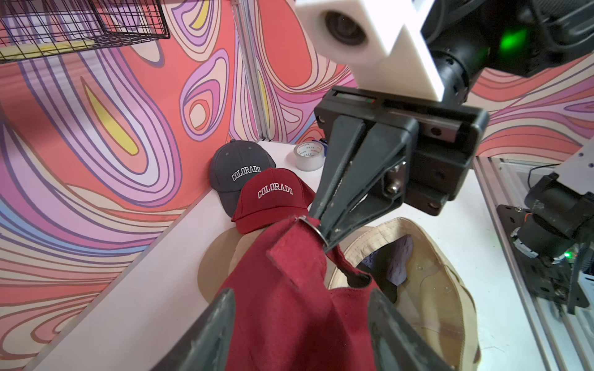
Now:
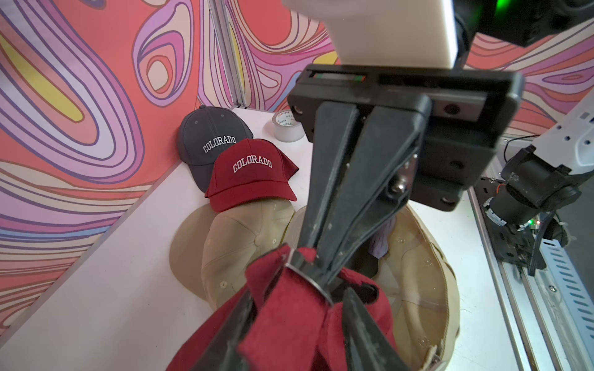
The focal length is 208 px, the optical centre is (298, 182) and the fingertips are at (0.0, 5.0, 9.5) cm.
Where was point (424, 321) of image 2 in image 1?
[444, 349]
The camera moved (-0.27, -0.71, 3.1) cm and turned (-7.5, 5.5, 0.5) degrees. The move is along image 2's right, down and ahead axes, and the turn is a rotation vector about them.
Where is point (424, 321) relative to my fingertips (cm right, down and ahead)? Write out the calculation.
In image 1: (444, 349)
Lens distortion: small
With the camera's turn undone = (444, 349) rotated by (7.5, -5.5, -0.5) degrees = (407, 300)
Parallax in y = 300 - 321 = -21 px
Pixels from centre = 300 - 182 = 118 px
Depth = (focal length * move down - pixels from centre * move ahead) / parallax = (208 * (-0.71) - 118 * 3.1) / (-21) = (-147.68 - 365.8) / (-21) = -513.48 / (-21) = 24.5 cm
Right of the camera: about 14.9 cm
Down from the camera: about 15.3 cm
Offset = (right, down, depth) - fingertips = (14.9, 15.3, 24.5) - (0.0, 5.0, 9.5) = (14.9, 10.3, 15.0) cm
Between the fingers? no
